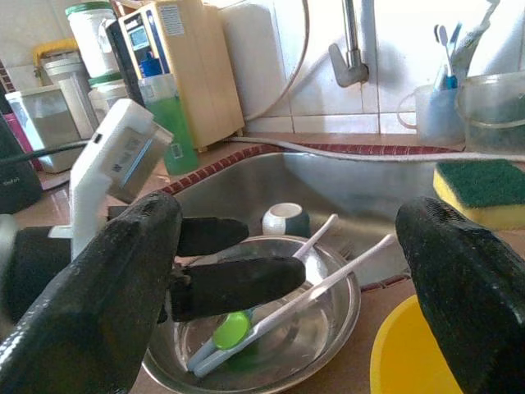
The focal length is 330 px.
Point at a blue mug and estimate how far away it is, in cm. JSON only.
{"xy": [287, 217], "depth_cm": 50.6}
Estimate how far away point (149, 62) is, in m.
0.540
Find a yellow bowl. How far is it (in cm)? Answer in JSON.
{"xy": [398, 349], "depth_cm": 12.3}
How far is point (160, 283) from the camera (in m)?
0.083
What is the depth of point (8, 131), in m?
0.587
